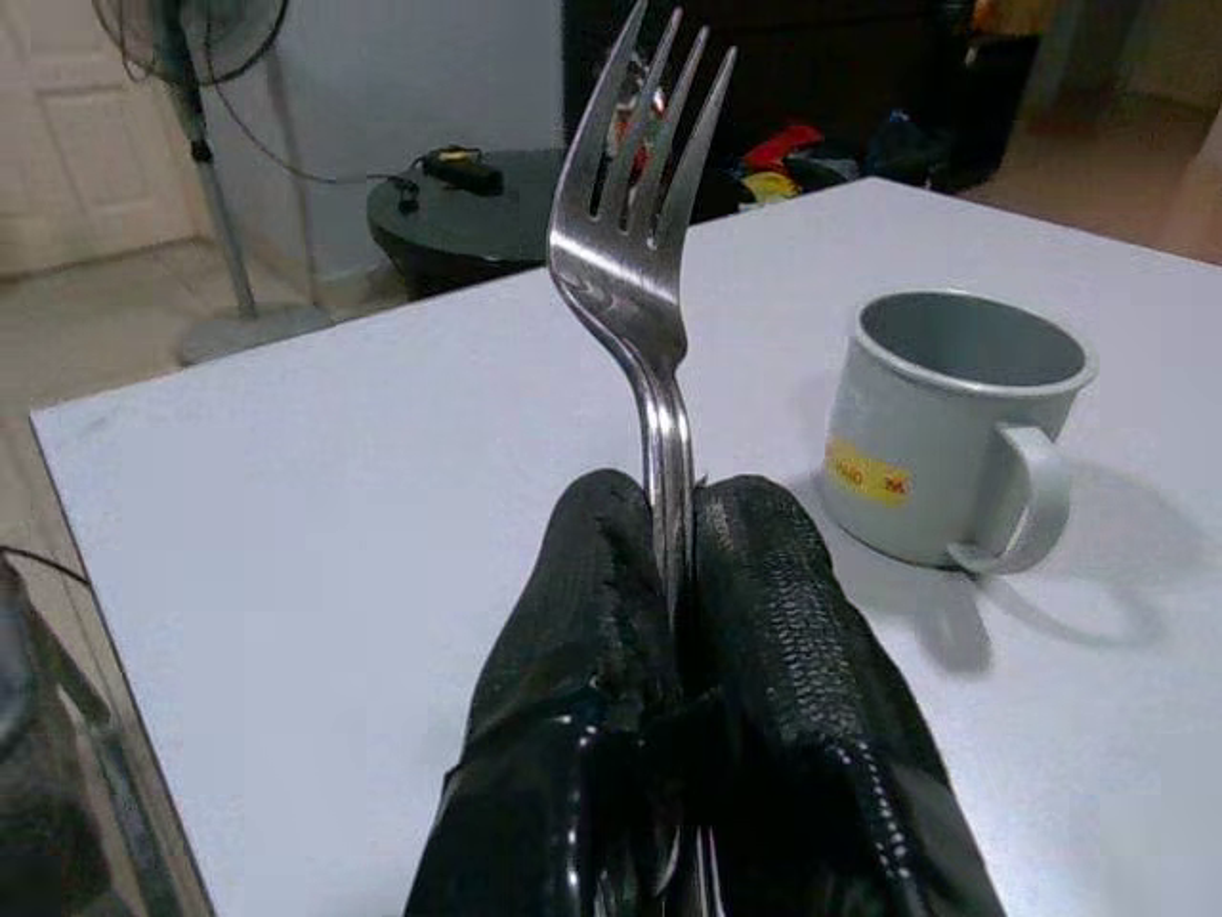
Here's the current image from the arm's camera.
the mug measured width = 82mm
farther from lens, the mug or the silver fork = the mug
